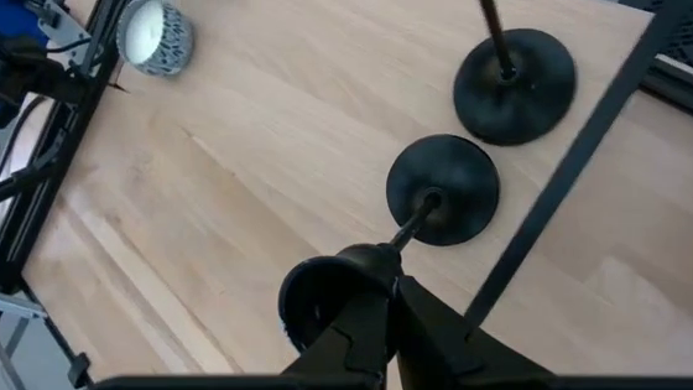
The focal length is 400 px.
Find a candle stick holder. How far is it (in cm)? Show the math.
Pixel: (514, 92)
Endpoints: (497, 144), (532, 29)
Apparent size = √((532 - 497)² + (144 - 29)²) = 120 px
Physical size ≈ 6.8 cm
Distance = focal length × physical size / apparent size = 400 × 6.8 / 120 = 22.7 cm
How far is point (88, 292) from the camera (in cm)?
65.2
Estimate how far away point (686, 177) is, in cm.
32.3
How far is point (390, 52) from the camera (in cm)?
28.0
